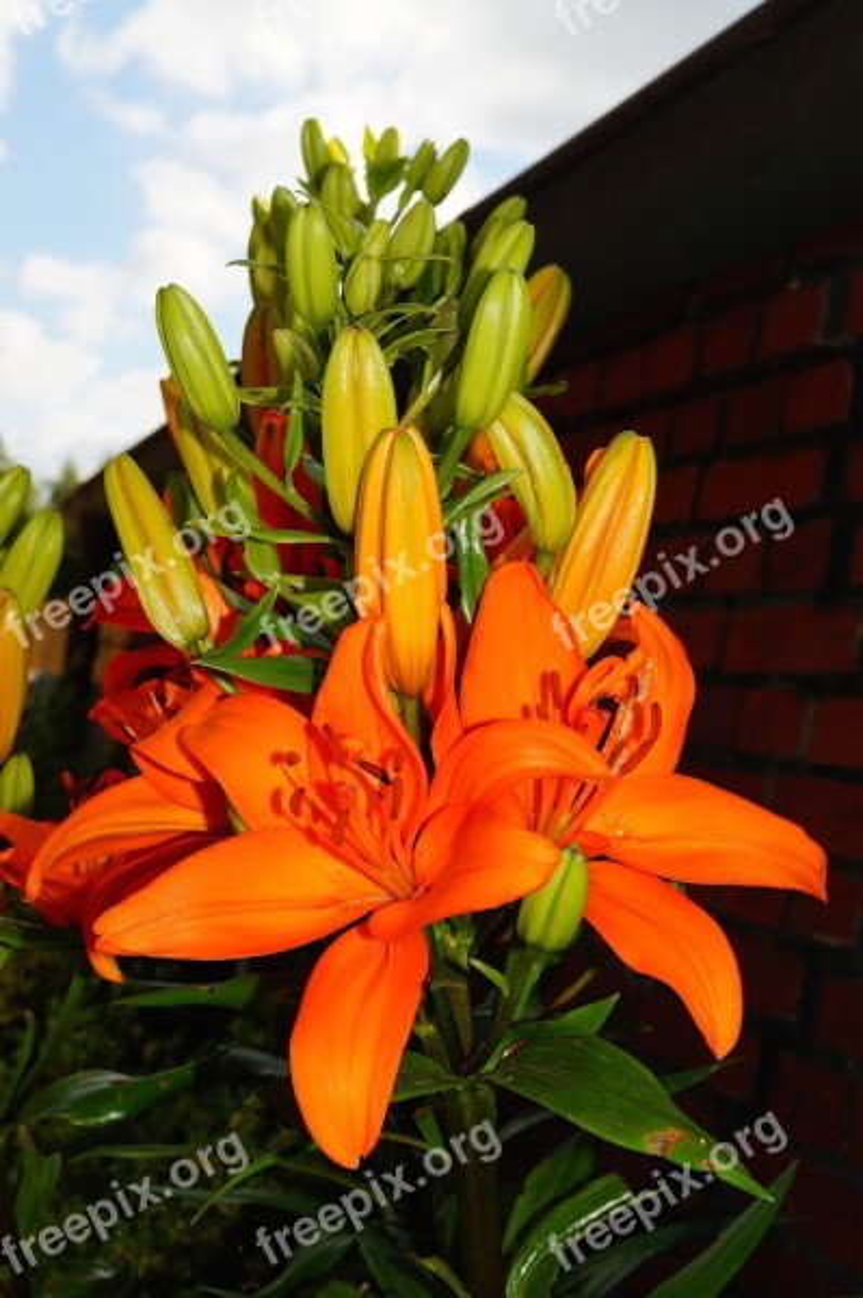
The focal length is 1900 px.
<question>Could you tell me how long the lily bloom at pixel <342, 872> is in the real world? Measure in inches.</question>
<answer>Maybe 5.3 inches.</answer>
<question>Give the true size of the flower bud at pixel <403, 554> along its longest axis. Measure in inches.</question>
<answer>About 2.8 inches.</answer>
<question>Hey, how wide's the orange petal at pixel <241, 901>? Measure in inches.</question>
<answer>Best guess: 1.2 inches.</answer>
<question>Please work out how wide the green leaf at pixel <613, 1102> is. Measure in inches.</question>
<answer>0.9 inches or so.</answer>
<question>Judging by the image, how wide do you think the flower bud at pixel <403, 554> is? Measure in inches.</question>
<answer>It measures about 0.9 inches.</answer>
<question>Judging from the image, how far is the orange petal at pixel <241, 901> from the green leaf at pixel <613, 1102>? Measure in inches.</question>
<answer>Approximately 4.4 inches.</answer>
